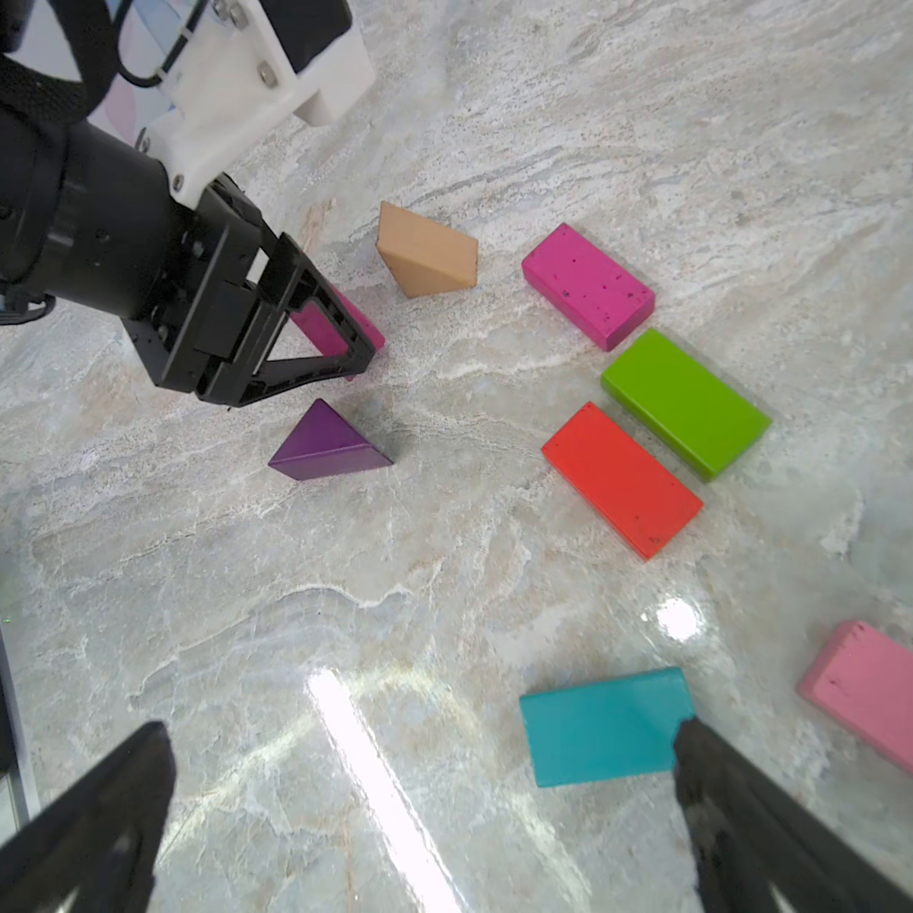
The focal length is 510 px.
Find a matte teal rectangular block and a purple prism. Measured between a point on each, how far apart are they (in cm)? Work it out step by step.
Matte teal rectangular block: pixel (602, 730), depth: about 18.7 cm
Purple prism: pixel (323, 448), depth: about 24.6 cm
Offset in the image plane: about 15.0 cm
Depth offset = 24.6 - 18.7 = 5.9 cm
Straight-line distance = sqrt(offset in the image plane^2 + depth offset^2) = sqrt(15.0^2 + 5.9^2) = 16.1 cm
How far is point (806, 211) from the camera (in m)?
0.230
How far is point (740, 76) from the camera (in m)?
0.261
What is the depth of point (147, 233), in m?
0.176
